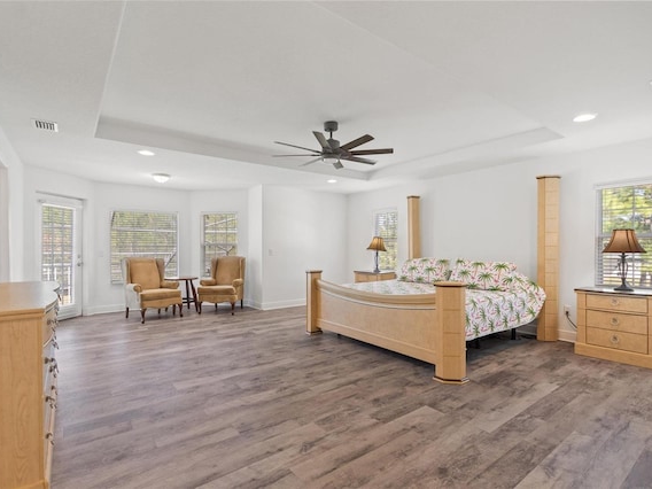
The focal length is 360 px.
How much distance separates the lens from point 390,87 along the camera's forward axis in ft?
10.0

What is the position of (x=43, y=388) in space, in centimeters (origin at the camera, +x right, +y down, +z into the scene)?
(-133, 68, 165)

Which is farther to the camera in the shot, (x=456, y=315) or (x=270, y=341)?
(x=270, y=341)

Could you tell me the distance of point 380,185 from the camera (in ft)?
22.4

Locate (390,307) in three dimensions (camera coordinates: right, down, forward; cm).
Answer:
(69, 67, 388)

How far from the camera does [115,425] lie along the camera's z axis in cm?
240

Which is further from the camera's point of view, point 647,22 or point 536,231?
point 536,231

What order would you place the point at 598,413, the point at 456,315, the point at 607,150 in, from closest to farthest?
1. the point at 598,413
2. the point at 456,315
3. the point at 607,150

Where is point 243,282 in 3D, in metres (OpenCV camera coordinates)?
(-1.58, 0.74, 6.84)

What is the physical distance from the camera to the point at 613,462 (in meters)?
2.08

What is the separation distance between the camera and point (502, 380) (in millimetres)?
3301

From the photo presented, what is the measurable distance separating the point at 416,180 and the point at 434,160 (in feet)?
3.66

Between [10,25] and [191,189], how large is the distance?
556cm

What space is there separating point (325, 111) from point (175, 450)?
9.96 feet

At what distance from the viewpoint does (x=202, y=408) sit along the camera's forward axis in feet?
8.77

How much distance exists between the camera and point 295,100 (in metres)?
3.25

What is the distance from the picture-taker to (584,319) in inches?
160

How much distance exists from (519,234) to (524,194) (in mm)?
557

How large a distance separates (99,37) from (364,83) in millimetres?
1872

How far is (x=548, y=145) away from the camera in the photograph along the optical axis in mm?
4275

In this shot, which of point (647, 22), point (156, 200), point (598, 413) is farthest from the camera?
point (156, 200)

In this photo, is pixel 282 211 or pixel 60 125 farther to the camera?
pixel 282 211

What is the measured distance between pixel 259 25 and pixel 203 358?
3178mm
